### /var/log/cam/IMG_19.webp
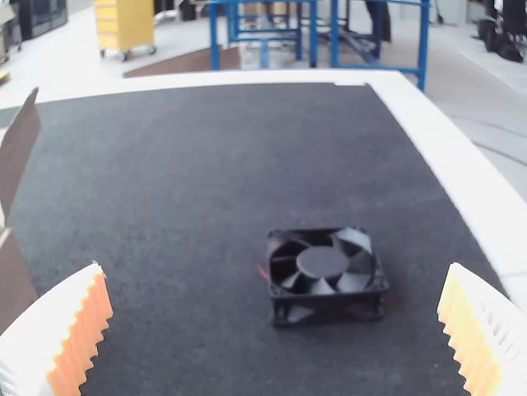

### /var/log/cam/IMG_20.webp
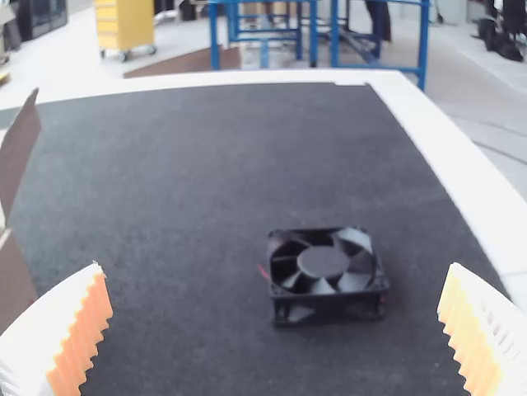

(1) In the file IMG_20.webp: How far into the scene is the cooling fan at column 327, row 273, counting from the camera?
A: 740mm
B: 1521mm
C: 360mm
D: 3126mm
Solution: C
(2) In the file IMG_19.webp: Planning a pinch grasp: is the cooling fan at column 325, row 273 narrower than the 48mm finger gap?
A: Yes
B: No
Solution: B
